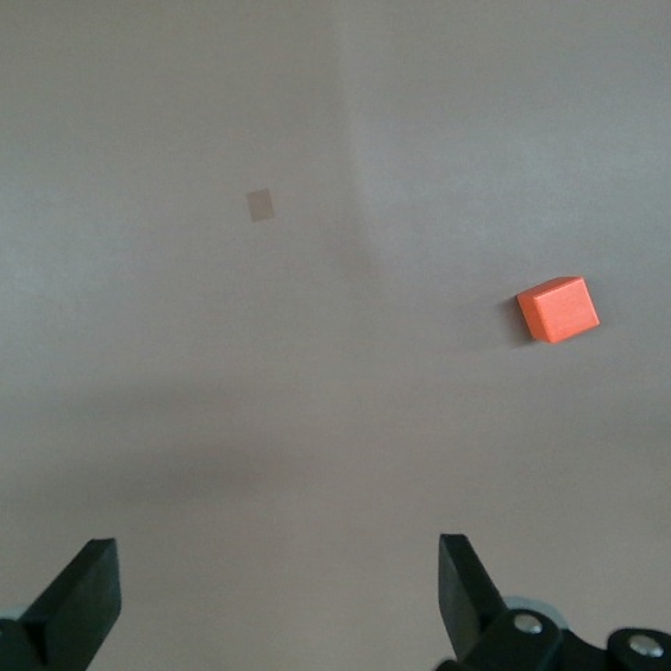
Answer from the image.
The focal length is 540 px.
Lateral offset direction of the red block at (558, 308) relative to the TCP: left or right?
right
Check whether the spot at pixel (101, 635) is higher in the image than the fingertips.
no
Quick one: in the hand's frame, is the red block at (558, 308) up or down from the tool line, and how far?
up 6 cm
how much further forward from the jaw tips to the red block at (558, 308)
35 cm
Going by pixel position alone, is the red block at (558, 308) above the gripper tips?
yes
